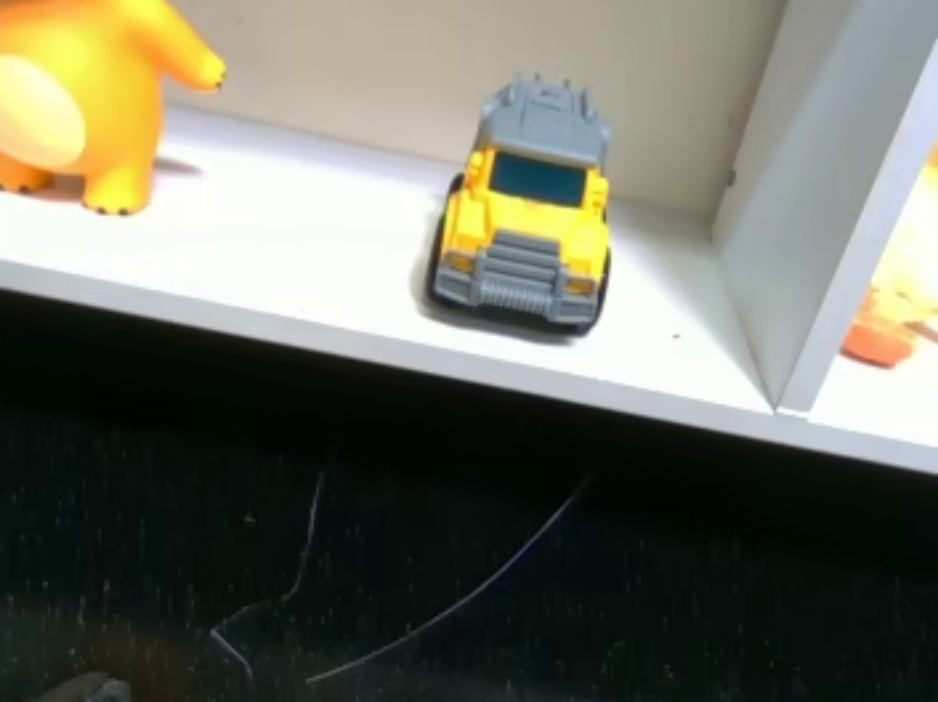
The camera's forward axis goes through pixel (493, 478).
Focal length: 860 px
Operator: Give me the signed offset of the shelved yellow truck from the camera along each of the axes x right, y down, z forward, in centimeters.
Robot: 0.9, -7.1, 28.0
Operator: Find the yellow plush duck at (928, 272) in the camera frame (x right, y down, z forward) and report its coordinates in centimeters.
Robot: 17.5, -8.3, 34.5
